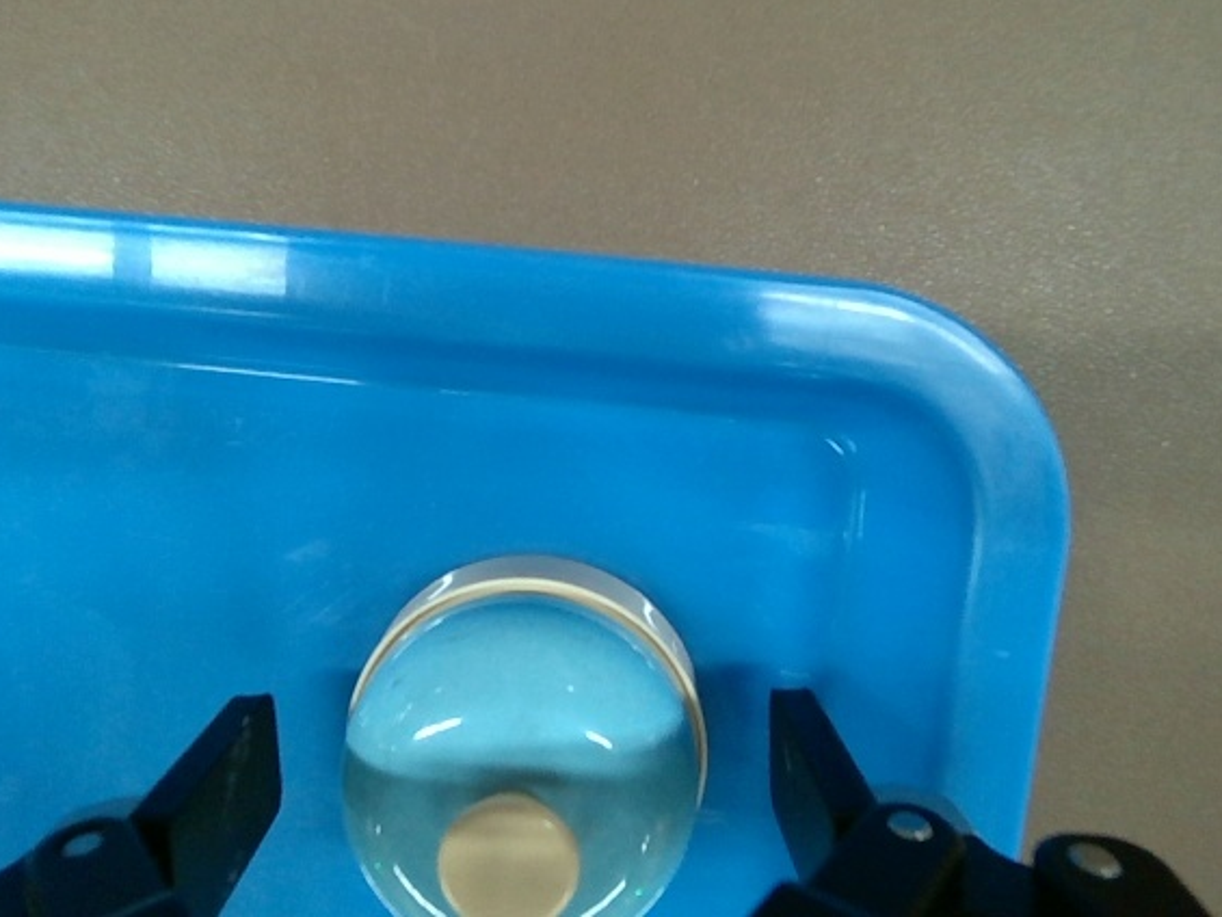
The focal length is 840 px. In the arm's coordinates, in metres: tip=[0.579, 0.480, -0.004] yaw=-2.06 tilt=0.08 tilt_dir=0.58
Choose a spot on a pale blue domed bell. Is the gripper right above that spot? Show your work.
Pale blue domed bell: pixel (526, 742)
Going straight down, the gripper lands at: (523, 706)
Error right in the picture ≈ 0.006 m
Error up in the picture ≈ 0.012 m (as if seen from straight overhead; perspective puts the point's pixel below the landing spot)
Picture right, in the arm's axes = (cos(yaw), sin(yaw)) = (cos(-2.06), sin(-2.06)) = (-0.470, -0.883)
Picture up, in the arm's axes = (-sin(yaw), cos(yaw)) = (0.883, -0.470)
Move = error right × picture right + error up × picture up = 0.006 × (-0.470, -0.883) + 0.012 × (0.883, -0.470) = (0.008, -0.011) m
New position = tip + move = (0.579, 0.480) + (0.008, -0.011) = (0.587, 0.469) m
Distance to move = √(0.008² + (-0.011)²) = 0.014 m
Lined up (within 0.02 m)? 0.014 < 0.02, so yes
